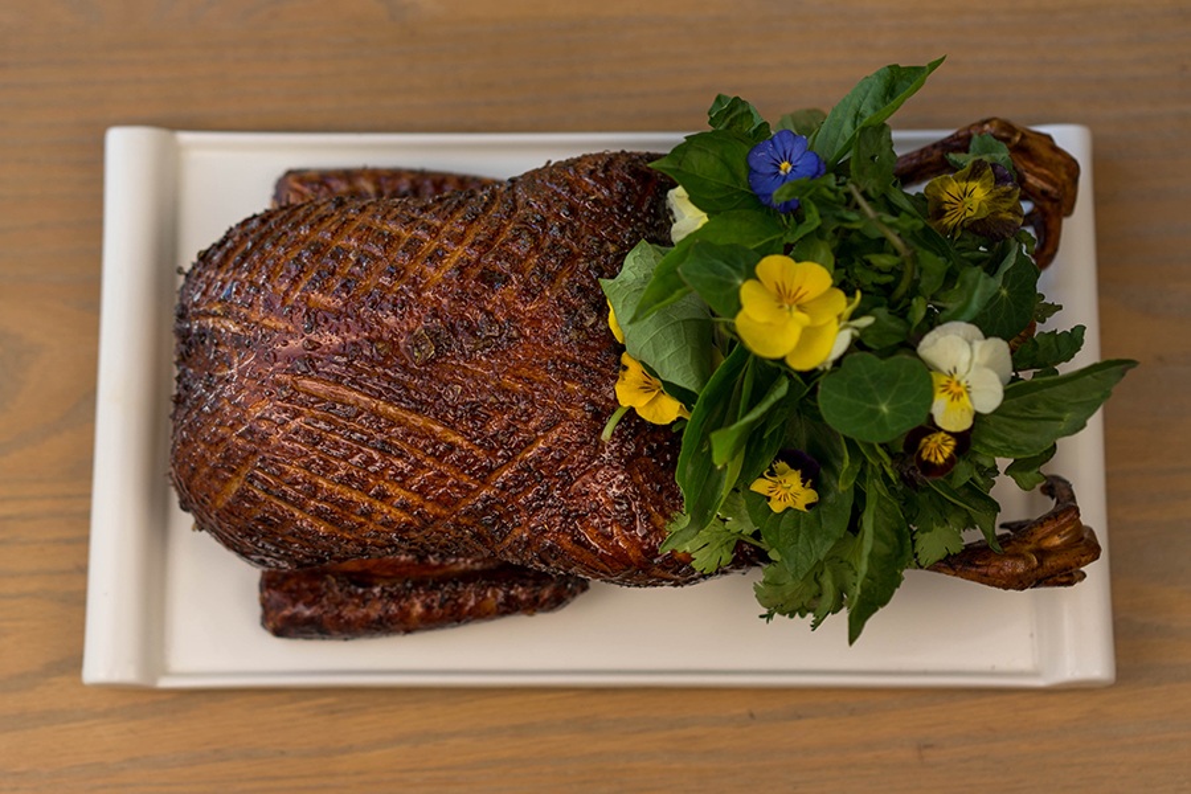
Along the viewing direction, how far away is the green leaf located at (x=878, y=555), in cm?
64.8 cm

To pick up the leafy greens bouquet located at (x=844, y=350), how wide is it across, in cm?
19.0 cm

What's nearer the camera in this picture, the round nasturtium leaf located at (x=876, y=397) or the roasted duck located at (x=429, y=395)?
the round nasturtium leaf

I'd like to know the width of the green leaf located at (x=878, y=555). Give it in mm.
22 mm

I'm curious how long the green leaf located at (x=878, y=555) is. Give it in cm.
6.4 cm

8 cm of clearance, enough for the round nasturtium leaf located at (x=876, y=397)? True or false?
true

